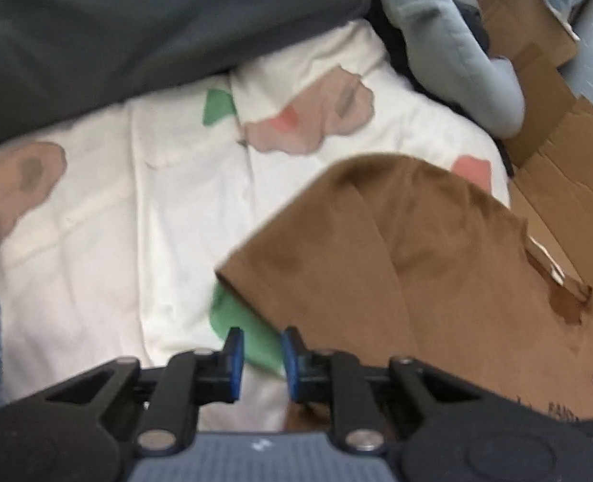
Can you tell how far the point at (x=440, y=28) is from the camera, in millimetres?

292 millimetres.

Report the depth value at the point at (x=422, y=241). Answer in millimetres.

267 millimetres.

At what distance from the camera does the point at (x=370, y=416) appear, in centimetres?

6.4 centimetres.

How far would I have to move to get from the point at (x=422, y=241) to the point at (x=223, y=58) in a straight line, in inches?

9.6 inches.

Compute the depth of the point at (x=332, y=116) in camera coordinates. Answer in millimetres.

311 millimetres.

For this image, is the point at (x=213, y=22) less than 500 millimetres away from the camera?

Yes.

